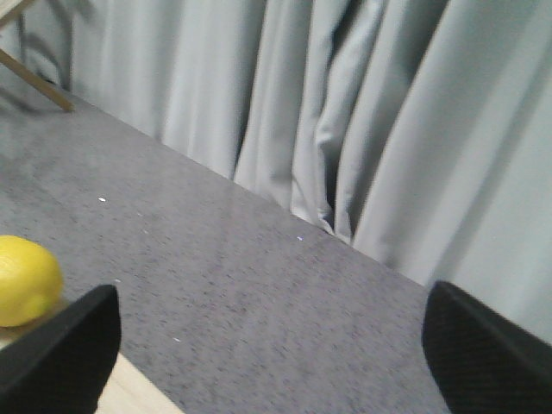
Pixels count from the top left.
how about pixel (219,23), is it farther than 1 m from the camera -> No.
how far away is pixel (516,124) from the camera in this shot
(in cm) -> 44.2 cm from the camera.
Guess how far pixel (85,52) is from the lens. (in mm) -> I'd say 843 mm.
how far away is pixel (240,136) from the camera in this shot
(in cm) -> It's roughly 67.0 cm from the lens.
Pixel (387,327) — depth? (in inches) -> I'd estimate 17.4 in.
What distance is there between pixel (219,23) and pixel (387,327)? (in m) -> Looks like 0.464 m.
